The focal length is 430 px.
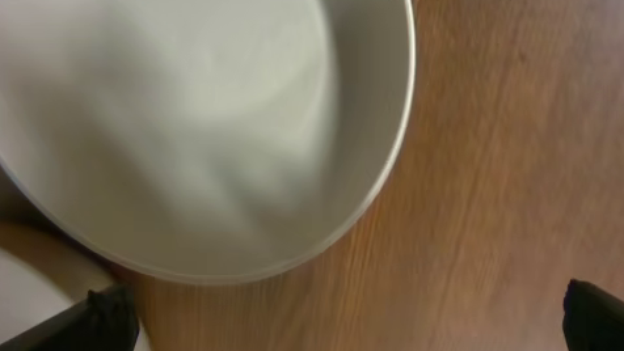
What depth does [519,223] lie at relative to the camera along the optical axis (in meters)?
0.207

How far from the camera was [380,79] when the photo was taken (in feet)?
0.631

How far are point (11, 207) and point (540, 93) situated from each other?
32.2 centimetres

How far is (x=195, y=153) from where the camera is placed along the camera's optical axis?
9.32 inches

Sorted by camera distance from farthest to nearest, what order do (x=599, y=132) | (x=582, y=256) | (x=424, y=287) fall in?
(x=424, y=287)
(x=582, y=256)
(x=599, y=132)

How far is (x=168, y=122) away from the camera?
23.5cm

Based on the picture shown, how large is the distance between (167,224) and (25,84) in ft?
0.311

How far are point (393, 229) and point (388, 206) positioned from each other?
1.4cm

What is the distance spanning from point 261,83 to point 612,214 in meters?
0.182

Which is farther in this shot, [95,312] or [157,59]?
[157,59]

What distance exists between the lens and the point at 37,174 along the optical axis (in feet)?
0.691

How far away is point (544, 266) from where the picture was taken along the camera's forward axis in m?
0.213

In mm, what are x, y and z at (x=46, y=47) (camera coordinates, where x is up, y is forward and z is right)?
(63, 214, -131)

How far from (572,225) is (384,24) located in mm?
134

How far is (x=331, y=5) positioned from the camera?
0.627 feet

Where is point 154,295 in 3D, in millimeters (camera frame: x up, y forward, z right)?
(-77, 286, -102)

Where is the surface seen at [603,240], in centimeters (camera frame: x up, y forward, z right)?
(-3.2, 20.0, 14.3)

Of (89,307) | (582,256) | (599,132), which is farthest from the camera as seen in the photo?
(582,256)

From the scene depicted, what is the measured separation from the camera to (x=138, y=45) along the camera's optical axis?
8.79 inches

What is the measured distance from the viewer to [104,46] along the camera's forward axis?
225 millimetres

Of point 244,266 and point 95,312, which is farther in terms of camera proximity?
point 244,266

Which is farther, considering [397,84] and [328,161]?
[328,161]

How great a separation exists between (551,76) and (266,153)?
0.464 ft
